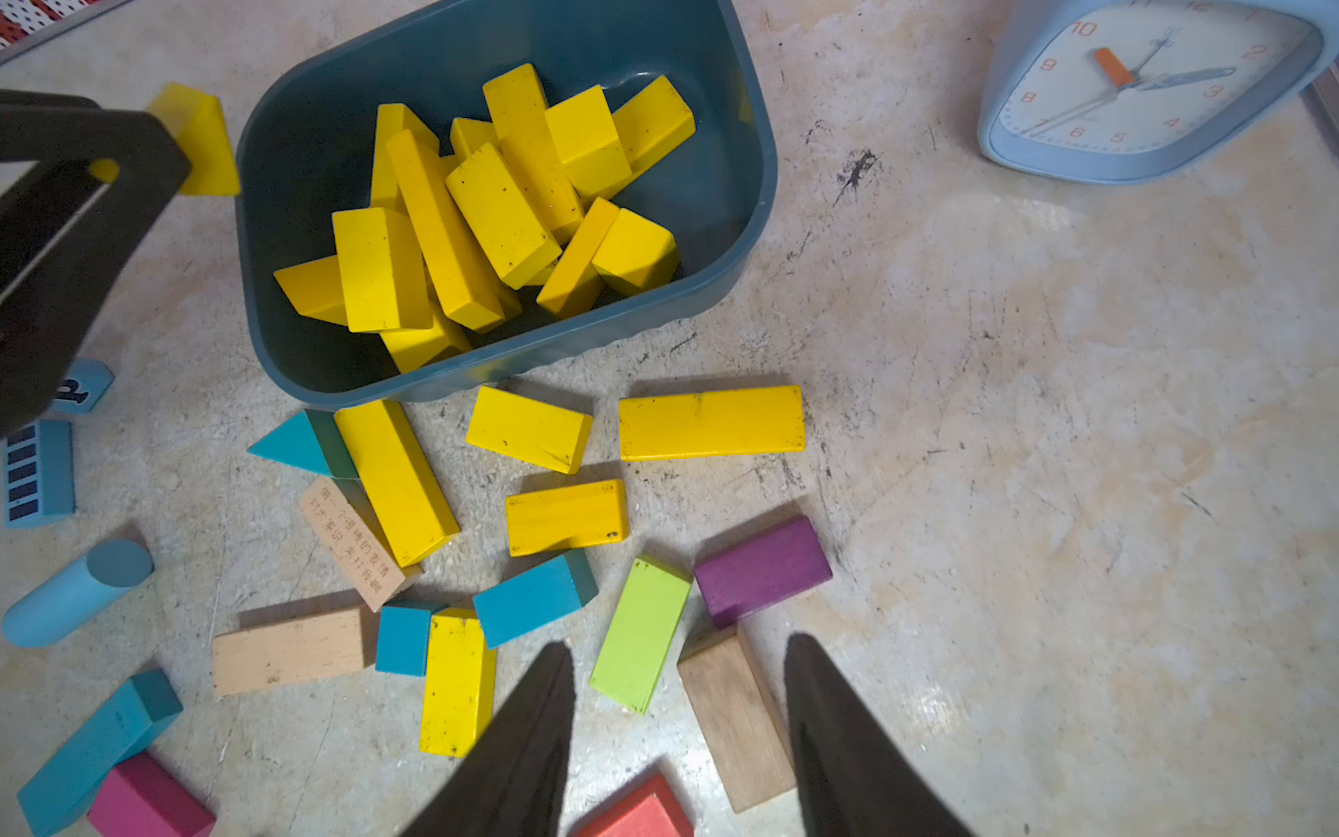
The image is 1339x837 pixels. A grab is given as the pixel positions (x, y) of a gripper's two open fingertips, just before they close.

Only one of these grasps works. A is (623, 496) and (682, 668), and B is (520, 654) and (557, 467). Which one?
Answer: B

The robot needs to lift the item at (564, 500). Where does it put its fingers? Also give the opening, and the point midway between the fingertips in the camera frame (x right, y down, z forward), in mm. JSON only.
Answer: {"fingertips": [[533, 466], [583, 630]], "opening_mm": 82, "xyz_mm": [-60, 64, 241]}

